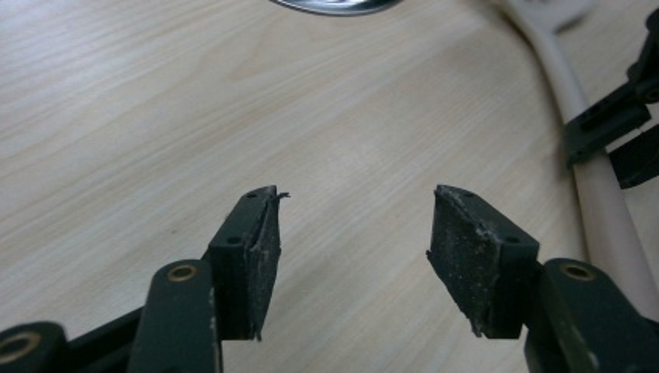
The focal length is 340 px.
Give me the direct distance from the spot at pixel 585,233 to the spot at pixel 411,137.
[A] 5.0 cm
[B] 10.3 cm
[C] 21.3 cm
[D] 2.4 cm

B

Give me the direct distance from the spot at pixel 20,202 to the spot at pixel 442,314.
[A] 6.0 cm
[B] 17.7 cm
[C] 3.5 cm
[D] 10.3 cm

B

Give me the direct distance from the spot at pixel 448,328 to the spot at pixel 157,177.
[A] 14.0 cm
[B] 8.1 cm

A

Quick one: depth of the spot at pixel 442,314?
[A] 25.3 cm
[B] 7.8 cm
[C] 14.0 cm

C

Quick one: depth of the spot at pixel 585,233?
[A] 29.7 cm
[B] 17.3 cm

B

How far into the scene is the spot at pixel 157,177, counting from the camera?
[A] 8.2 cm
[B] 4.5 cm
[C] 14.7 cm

C

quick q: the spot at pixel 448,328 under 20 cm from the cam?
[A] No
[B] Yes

B

